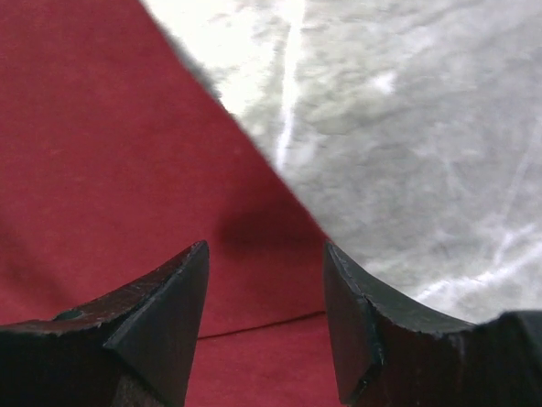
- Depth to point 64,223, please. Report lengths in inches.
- approximately 6.6 inches
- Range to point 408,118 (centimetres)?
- approximately 13.7 centimetres
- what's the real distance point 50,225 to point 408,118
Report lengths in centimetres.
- approximately 16.5 centimetres
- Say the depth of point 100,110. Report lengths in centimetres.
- approximately 14.8 centimetres
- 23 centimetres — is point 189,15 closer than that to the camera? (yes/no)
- yes
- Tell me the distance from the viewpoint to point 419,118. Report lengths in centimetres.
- approximately 13.7 centimetres
